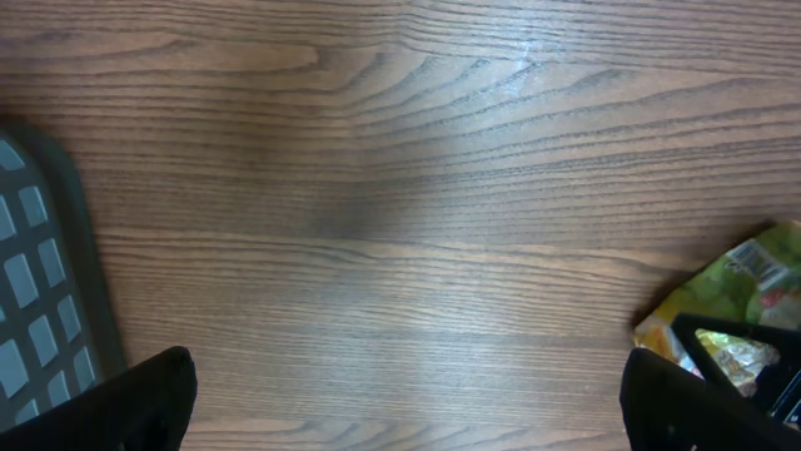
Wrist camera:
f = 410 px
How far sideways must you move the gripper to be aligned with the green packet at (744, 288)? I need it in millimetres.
227 mm to the right
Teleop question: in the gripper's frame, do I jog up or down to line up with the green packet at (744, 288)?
down
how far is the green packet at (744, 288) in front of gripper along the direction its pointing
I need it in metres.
0.15 m
